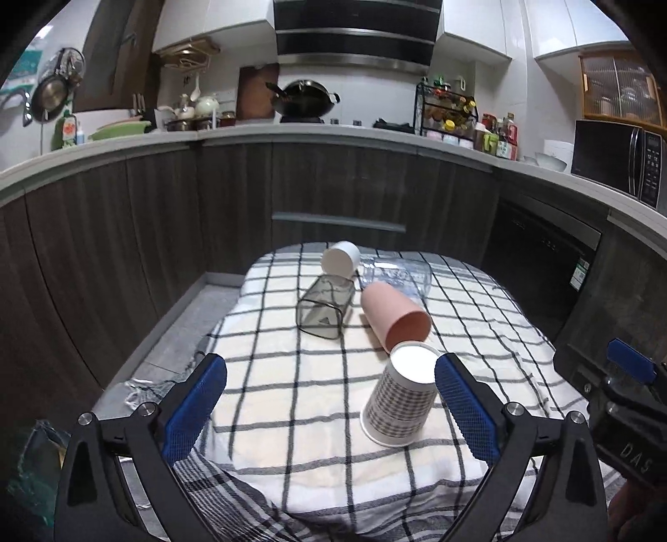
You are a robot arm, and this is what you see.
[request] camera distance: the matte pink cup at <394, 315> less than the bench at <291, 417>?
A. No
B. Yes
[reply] A
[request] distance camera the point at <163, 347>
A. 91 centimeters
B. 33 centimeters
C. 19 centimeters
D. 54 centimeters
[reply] A
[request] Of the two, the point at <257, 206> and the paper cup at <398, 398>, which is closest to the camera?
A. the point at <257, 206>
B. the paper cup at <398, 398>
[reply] B
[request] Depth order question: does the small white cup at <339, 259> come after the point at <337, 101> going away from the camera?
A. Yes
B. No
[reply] B
